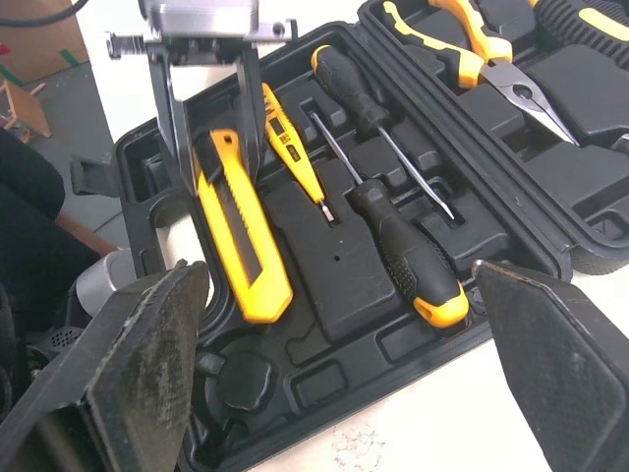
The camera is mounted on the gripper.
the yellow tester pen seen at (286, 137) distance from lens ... 24 centimeters
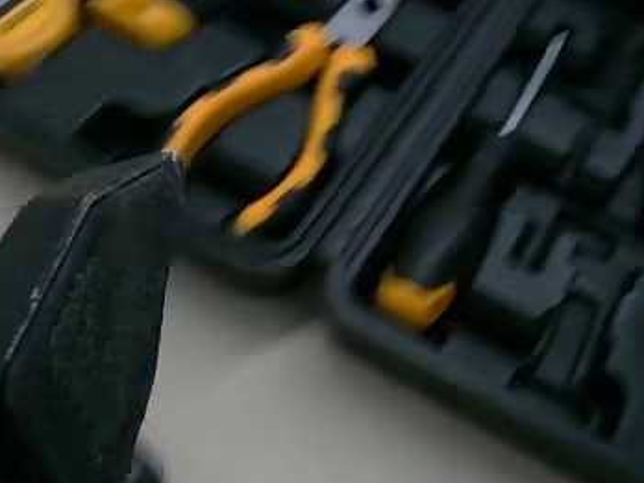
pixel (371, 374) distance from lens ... 23 centimeters
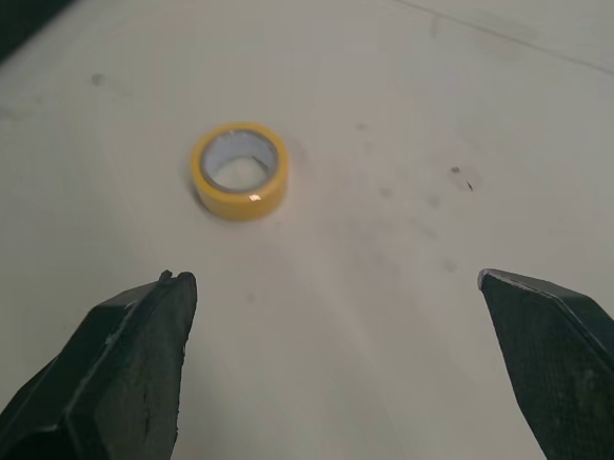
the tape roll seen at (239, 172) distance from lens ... 21 centimeters
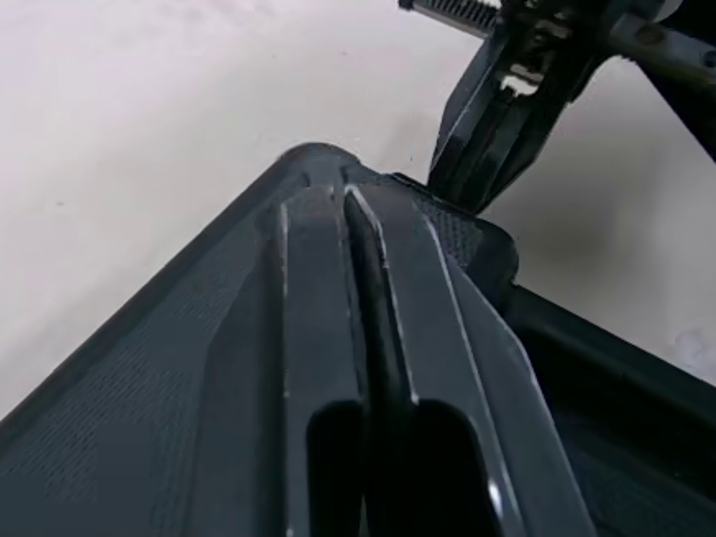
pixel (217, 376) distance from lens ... 6 centimeters
